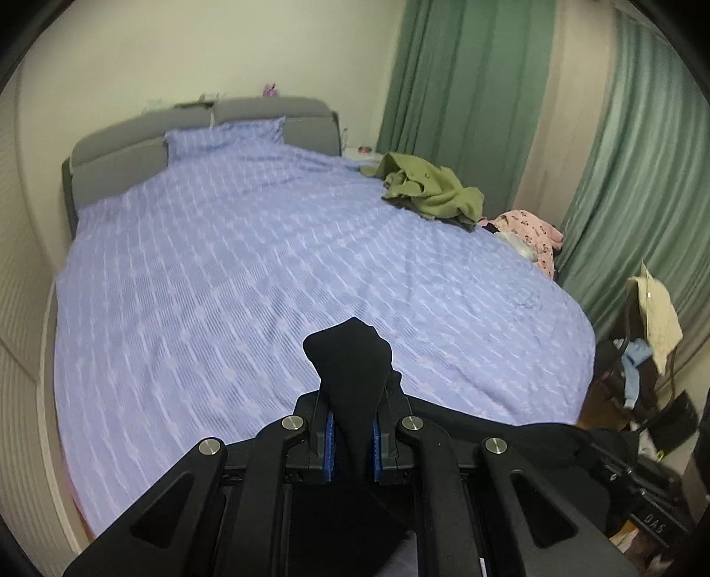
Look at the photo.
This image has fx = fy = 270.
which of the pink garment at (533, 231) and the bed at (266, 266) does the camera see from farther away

the pink garment

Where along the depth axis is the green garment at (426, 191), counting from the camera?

42.5in

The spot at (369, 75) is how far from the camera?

67.3in

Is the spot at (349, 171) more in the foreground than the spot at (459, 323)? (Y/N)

N

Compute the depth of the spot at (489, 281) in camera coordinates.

34.0in

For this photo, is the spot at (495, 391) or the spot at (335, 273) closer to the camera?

the spot at (495, 391)

